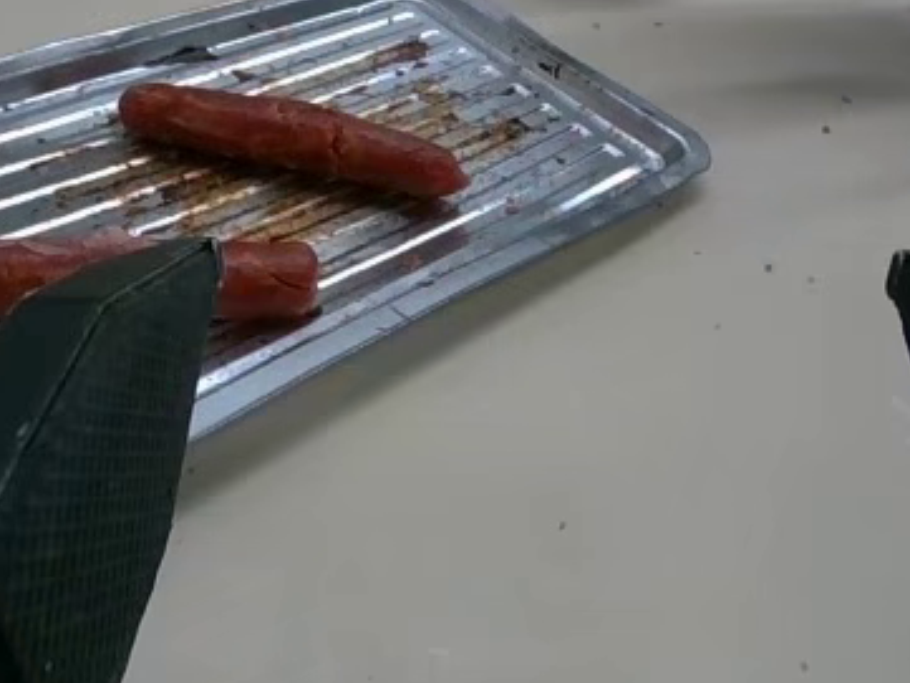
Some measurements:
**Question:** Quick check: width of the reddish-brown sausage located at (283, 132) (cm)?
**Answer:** 1.8 cm

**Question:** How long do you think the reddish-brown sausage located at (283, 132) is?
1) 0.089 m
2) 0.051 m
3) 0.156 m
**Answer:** 1

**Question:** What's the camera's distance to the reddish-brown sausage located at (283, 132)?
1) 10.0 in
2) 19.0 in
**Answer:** 1

